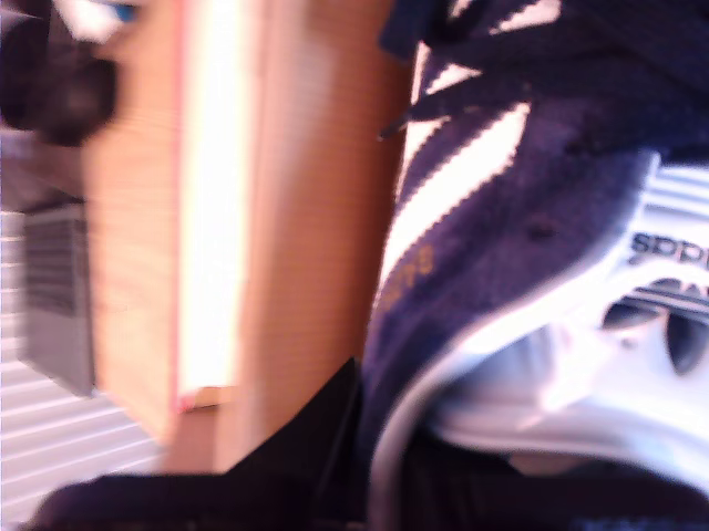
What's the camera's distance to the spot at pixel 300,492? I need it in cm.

It's 6.5 cm away.

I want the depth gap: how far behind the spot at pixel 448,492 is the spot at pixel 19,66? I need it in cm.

48.2 cm farther.

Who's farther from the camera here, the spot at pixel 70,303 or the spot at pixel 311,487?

The spot at pixel 70,303 sits farther back.

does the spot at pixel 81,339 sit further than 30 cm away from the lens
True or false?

true

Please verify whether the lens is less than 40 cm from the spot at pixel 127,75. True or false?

false

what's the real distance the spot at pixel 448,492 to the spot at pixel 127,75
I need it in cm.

It's about 52.5 cm.

